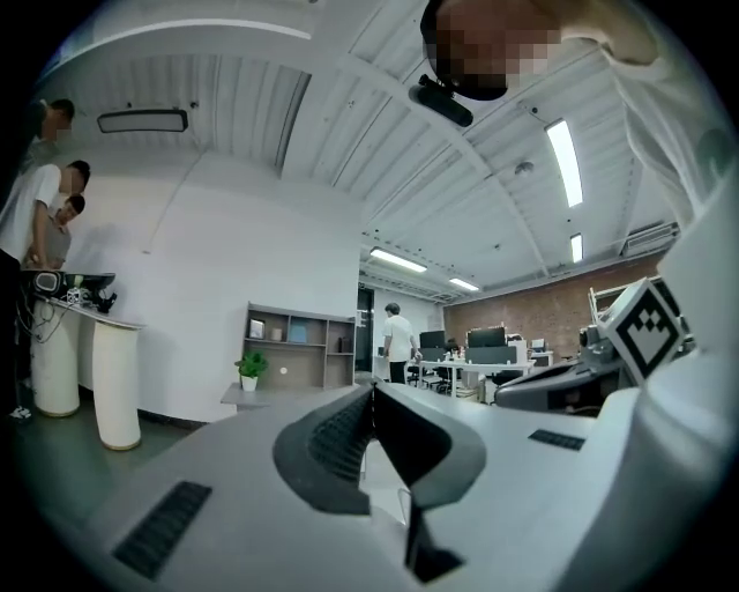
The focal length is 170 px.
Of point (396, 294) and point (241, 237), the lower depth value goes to point (241, 237).
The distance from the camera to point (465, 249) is 2.9 m.
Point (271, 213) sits 1.4 m from the camera.
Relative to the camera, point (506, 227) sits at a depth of 2.2 m.
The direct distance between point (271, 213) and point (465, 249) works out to 3.1 m.
